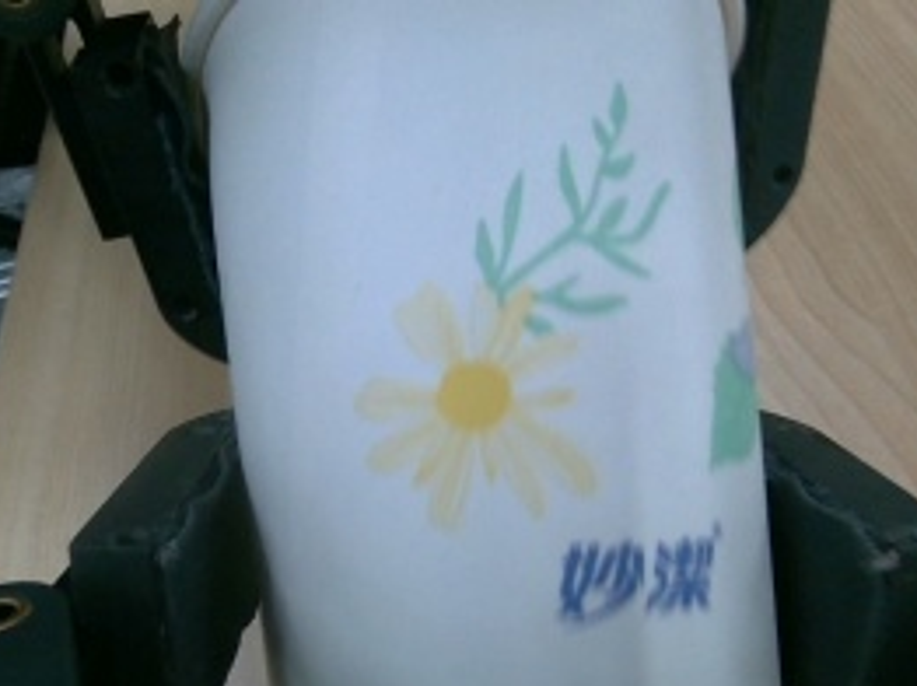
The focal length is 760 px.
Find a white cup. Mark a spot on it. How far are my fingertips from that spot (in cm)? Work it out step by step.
Where the fingertips would meet: pixel (482, 463), depth ≈ 11.2 cm
White cup: pixel (477, 155), depth ≈ 6.3 cm
Ahead = object depth - fingertip depth = 6.3 - 11.2 = -4.9 cm
Right of the fingertips ≈ -0.4 cm
Down from the fingertips ≈ -2.8 cm
Straight-line distance = √(ahead² + right² + down²) = √((-4.9)² + (-0.4)² + (-2.8)²) = 5.7 cm
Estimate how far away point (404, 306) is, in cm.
6.5
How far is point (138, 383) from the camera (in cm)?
23.0
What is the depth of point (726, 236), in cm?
6.8
